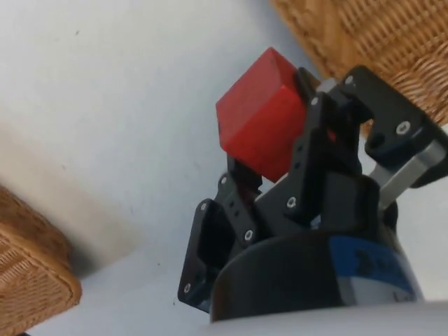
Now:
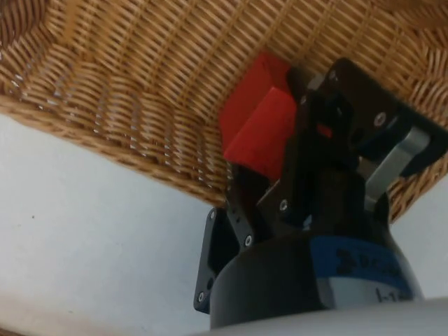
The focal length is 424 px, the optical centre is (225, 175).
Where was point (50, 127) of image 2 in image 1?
out of view
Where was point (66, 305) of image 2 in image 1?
[63, 158]
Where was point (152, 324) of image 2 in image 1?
[142, 207]
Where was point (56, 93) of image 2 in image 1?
out of view
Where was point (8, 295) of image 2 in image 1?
[5, 128]
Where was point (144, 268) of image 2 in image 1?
[164, 137]
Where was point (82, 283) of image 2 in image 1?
[92, 136]
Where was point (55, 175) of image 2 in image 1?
out of view
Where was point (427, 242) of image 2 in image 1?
[434, 185]
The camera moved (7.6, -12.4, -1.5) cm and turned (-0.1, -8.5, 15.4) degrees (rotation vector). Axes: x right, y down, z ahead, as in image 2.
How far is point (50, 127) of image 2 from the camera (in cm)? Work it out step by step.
Match in image 1: out of view, so can't triangulate
Depth by eye ≈ 25.1 cm
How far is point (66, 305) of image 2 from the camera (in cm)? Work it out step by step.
Match in image 1: (63, 158)
Lens distortion: small
With the camera's turn undone = (63, 158) rotated by (0.1, 8.5, -15.4) degrees = (132, 192)
Disparity in y = 192 - 305 = -113 px
Pixels from centre = 192 - 175 = 17 px
Depth = (focal length * move down - pixels from centre * move ahead) / disparity = (424 * (-12.4) - 17 * (-1.5)) / (-113) = (-5257.6 - (-25.5)) / (-113) = -5232.1 / (-113) = 46.3 cm
